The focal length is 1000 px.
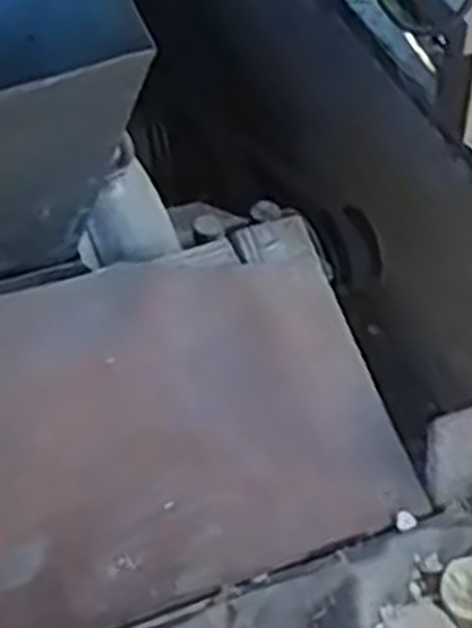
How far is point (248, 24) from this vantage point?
1717mm

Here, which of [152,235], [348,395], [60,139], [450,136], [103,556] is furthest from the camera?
[450,136]

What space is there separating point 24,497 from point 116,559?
0.07m

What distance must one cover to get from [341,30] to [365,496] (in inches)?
48.62

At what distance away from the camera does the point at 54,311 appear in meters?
0.66

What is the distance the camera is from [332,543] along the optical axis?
630 millimetres

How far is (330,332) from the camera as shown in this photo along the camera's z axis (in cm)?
69.0

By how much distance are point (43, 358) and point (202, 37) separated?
3.873 ft

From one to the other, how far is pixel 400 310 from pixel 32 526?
121.7 cm

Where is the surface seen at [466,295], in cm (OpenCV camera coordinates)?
(33.8, -2.9, 148.0)

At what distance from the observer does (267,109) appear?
6.000 feet

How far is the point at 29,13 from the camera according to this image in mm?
718

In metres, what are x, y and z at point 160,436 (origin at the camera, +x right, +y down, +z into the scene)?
(-0.048, 0.076, 0.649)

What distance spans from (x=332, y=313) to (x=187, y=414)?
124mm

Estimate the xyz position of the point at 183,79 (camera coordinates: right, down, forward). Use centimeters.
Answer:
(-9.5, -42.5, 177.6)

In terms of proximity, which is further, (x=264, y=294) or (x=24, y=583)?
(x=264, y=294)

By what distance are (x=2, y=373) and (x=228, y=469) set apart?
6.19 inches

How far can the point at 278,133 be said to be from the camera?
1.86m

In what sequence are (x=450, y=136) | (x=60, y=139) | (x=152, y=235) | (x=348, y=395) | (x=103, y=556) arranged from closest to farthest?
(x=60, y=139) < (x=103, y=556) < (x=348, y=395) < (x=152, y=235) < (x=450, y=136)

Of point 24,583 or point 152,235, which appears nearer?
point 24,583

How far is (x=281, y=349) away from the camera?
684 millimetres

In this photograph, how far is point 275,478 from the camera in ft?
2.12
